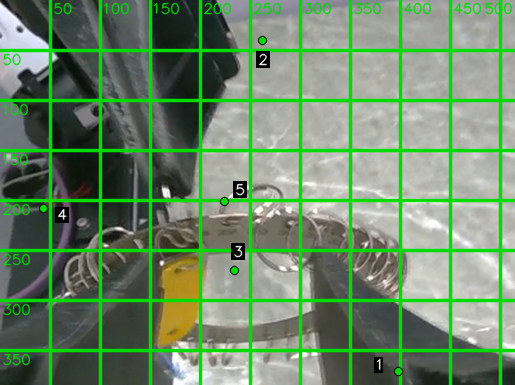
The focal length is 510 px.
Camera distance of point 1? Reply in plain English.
6.2 cm from the camera.
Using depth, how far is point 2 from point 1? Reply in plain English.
They're about 68.8 cm apart.
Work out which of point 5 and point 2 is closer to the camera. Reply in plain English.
Looks like point 5.
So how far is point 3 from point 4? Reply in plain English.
roughly 22.3 cm
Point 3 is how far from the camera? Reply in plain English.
48.4 cm.
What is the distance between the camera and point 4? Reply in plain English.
Around 54.0 cm.
